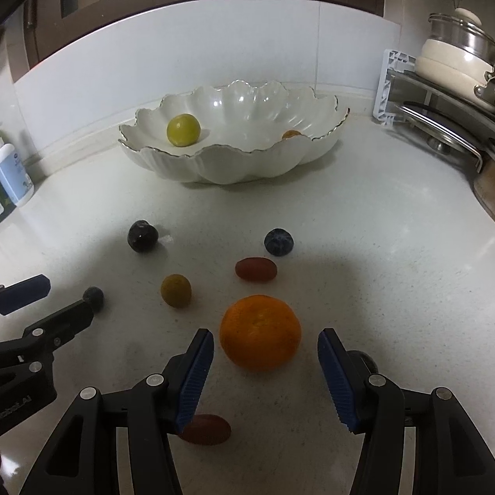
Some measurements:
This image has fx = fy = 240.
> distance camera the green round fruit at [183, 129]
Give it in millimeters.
269 mm.
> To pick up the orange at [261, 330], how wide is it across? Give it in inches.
1.7 in.
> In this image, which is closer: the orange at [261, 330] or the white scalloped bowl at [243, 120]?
The orange.
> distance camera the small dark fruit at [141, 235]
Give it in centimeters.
17.9 cm.
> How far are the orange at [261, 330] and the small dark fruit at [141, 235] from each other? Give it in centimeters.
13.1 cm.
